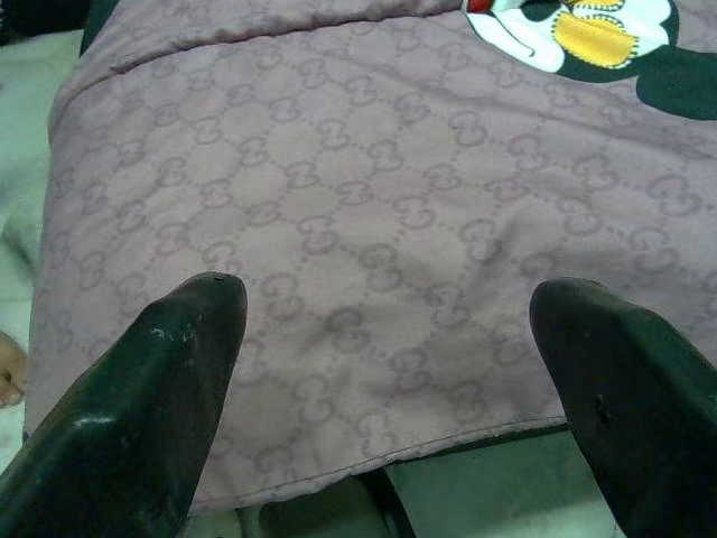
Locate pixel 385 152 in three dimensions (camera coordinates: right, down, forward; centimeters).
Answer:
(0.9, -4.4, 17.4)

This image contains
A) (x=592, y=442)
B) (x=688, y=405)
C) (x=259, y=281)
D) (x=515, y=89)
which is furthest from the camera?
(x=515, y=89)

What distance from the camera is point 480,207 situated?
172 mm

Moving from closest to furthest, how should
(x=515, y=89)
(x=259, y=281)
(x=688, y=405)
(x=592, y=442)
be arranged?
(x=688, y=405) < (x=592, y=442) < (x=259, y=281) < (x=515, y=89)

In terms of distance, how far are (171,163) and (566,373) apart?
6.14 inches

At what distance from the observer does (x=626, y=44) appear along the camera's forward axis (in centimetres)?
22.1

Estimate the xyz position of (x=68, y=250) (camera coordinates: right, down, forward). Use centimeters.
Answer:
(-11.5, -0.7, 17.8)

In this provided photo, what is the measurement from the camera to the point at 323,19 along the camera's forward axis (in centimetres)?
20.9

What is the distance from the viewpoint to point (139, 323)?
0.070m

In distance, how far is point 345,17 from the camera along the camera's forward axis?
0.210 meters

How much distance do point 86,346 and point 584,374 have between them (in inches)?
6.53

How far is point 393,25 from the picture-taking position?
208mm

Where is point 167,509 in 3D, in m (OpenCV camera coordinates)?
(-0.028, 0.035, 0.067)

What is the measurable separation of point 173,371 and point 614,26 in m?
0.261

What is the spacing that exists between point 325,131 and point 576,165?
3.91 inches

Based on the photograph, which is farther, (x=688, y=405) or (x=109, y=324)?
(x=109, y=324)

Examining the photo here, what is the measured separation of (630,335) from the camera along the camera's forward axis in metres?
0.068

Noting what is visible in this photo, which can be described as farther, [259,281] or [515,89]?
[515,89]

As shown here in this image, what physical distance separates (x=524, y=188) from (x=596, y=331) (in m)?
0.107

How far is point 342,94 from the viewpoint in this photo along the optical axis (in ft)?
0.609

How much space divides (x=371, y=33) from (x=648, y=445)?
0.639ft

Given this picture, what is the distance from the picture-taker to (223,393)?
9.3 centimetres

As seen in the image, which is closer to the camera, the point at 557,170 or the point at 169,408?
the point at 169,408
